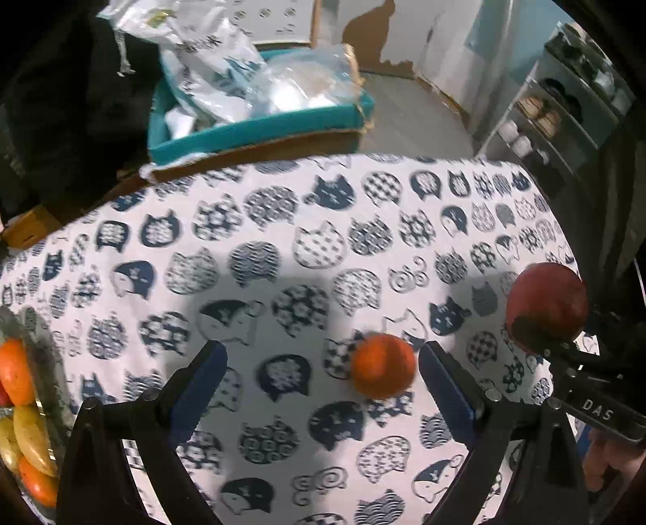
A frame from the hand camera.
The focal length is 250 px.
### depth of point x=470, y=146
about 971 mm

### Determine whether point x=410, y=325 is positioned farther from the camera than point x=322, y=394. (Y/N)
Y

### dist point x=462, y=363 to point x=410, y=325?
about 64 mm

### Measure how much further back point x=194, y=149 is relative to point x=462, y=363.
about 90 mm

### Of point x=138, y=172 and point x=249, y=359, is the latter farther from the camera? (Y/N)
N

